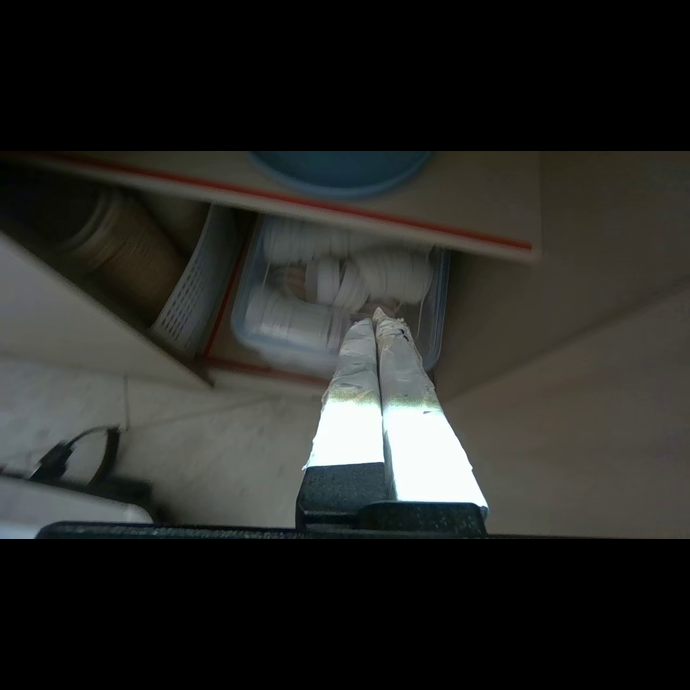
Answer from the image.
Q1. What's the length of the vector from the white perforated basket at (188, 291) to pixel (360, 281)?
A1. 28.2 cm or so.

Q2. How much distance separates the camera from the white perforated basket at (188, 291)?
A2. The white perforated basket at (188, 291) sits about 56.3 cm away.

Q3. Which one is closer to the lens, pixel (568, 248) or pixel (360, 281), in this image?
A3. The closer one is pixel (568, 248).

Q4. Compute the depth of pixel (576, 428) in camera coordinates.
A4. Close to 23.7 cm.

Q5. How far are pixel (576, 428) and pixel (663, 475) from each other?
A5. 6.4 cm

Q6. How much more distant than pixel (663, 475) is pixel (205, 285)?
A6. Just about 45.3 cm.

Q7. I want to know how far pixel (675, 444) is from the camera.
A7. Somewhere near 17.0 cm.

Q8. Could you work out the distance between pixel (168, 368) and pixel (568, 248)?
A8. Best guess: 54.3 cm.

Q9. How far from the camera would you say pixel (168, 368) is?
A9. Depth: 54.1 cm.

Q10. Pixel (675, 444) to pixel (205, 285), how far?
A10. About 64.3 cm apart.

